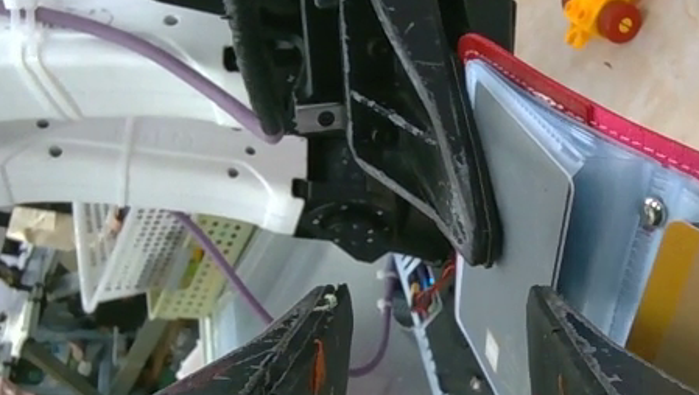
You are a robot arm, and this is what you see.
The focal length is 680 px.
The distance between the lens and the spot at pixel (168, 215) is 93.3 cm.
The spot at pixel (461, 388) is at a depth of 48.7 cm.
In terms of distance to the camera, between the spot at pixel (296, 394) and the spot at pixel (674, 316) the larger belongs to the spot at pixel (674, 316).
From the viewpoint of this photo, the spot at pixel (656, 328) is 13.0 cm away.
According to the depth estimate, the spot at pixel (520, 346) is 17.2 cm from the camera.
